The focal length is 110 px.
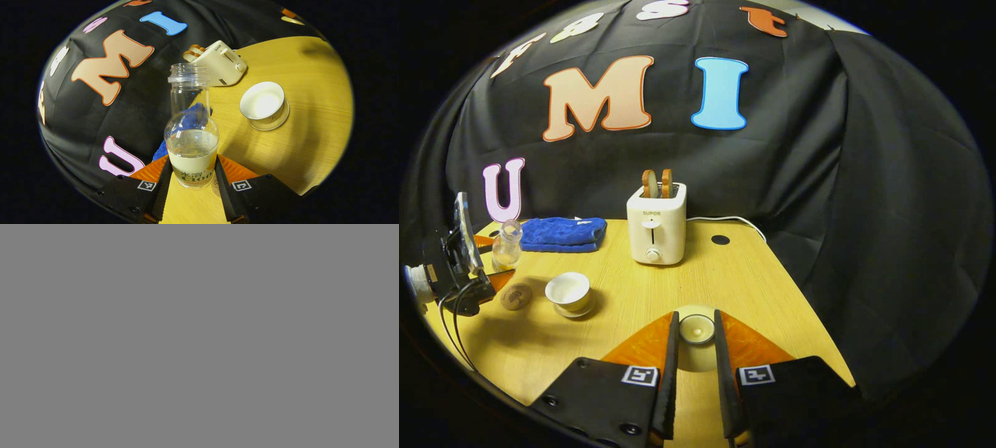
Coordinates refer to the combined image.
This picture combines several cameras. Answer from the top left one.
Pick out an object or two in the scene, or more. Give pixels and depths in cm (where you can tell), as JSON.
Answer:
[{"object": "teacup", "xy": [262, 102], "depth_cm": 17.0}, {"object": "water bottle", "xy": [192, 146]}]

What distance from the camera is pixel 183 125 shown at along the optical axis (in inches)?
3.69

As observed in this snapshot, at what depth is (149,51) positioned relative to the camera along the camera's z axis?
36.8cm

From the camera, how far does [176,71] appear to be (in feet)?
0.28

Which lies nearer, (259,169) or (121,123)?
(259,169)

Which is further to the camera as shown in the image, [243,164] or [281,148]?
[243,164]

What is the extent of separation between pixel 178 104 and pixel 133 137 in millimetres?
451

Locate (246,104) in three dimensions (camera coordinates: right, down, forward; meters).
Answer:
(0.085, -0.014, 0.178)

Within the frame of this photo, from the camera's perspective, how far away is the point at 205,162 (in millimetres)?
100

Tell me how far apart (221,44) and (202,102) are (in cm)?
29.7

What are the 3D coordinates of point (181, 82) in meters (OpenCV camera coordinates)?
(-0.015, -0.028, 0.086)

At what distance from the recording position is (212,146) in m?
0.10

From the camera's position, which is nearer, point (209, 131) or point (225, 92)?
point (209, 131)

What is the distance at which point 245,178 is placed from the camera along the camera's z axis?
0.244 feet

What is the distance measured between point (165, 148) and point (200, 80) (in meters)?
0.35

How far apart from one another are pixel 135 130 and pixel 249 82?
0.51 meters

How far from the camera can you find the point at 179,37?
404 millimetres

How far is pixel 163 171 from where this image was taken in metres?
0.09
